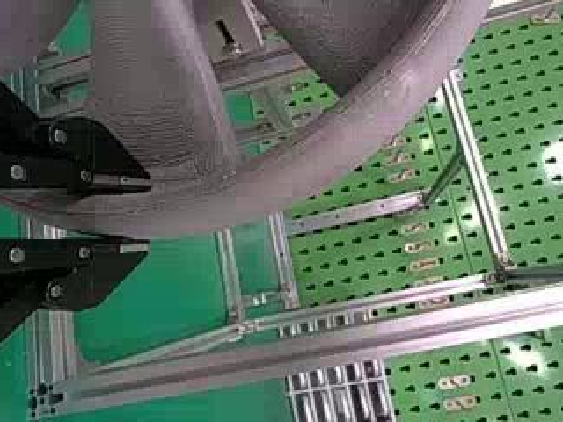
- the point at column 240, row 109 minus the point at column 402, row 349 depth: 81.1 centimetres
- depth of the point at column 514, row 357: 90.1 centimetres
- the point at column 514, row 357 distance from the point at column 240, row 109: 94.1 centimetres
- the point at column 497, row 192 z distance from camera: 98.2 centimetres
